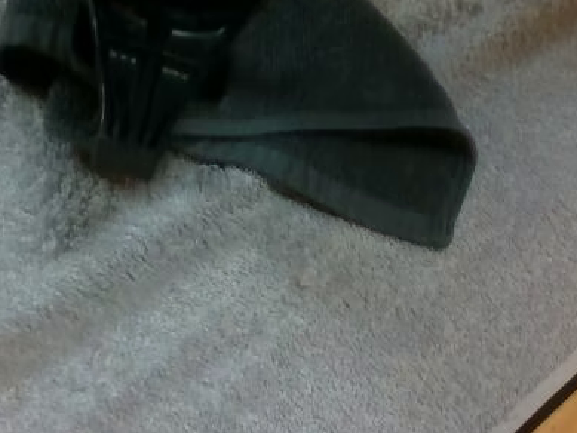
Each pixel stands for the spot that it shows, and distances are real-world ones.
How far is the spot at x=460, y=283 to the spot at x=120, y=28? Use a full sentence.
=> The vector from the spot at x=460, y=283 to the spot at x=120, y=28 has a length of 167 millimeters.
Distance from the spot at x=352, y=117 to the spot at x=103, y=353? Use a full sentence.
=> Going straight from the spot at x=103, y=353 to the spot at x=352, y=117 covers 139 millimeters.
Which is at a greater distance from the camera, the spot at x=24, y=144 or the spot at x=472, y=114? Use a full sentence.
=> Between the spot at x=24, y=144 and the spot at x=472, y=114, the more distant from the lens is the spot at x=472, y=114.
Would you say the spot at x=120, y=28 is behind the spot at x=460, y=283, depth-wise, from the camera's view?
=> no
What depth does the camera see the spot at x=352, y=117 at? Use a full sentence.
=> The spot at x=352, y=117 appears at a camera distance of 374 millimeters.
Estimate the camera's range to the spot at x=377, y=301. Use a full sentence.
=> The spot at x=377, y=301 has a depth from the camera of 356 millimeters.
Report the point-to-point distance between the spot at x=472, y=114 and the spot at x=24, y=144. Use a full sentence.
=> The Euclidean distance from the spot at x=472, y=114 to the spot at x=24, y=144 measures 190 millimeters.
Taking 400 millimeters as the threshold, is the spot at x=103, y=353 beyond it from the camera?
=> no
